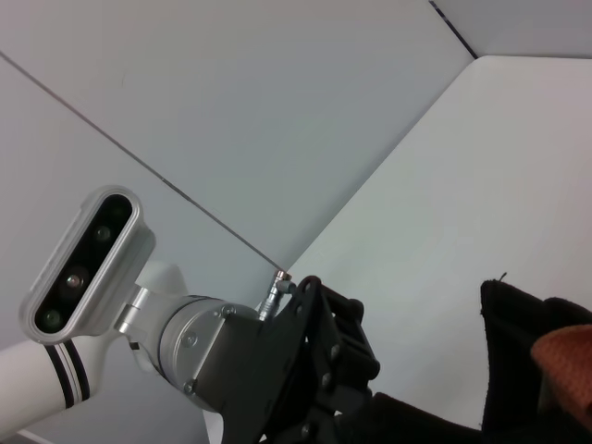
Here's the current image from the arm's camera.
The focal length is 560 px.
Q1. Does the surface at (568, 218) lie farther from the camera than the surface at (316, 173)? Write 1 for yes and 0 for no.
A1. 0

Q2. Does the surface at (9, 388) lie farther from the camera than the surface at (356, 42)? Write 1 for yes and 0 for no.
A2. 0

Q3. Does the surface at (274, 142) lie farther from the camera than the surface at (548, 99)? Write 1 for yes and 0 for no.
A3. 1

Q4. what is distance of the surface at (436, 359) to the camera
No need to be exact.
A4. It's roughly 470 mm from the lens.

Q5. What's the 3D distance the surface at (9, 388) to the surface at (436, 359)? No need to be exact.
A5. About 321 mm apart.

